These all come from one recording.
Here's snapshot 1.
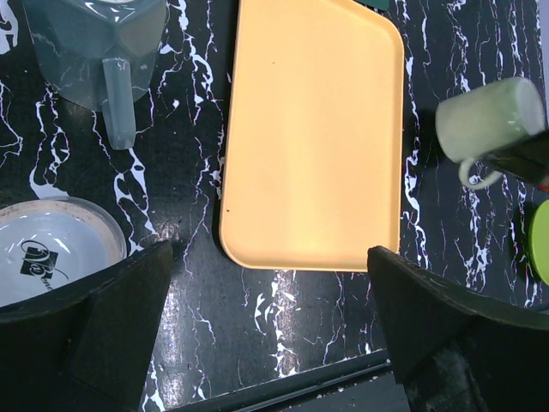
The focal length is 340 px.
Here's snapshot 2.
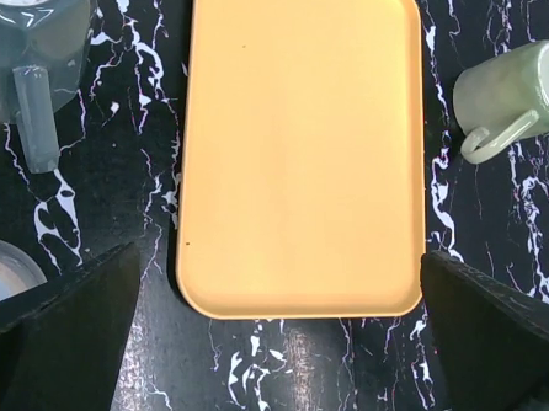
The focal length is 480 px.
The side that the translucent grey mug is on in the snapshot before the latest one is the left.
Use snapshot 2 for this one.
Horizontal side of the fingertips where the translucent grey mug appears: left
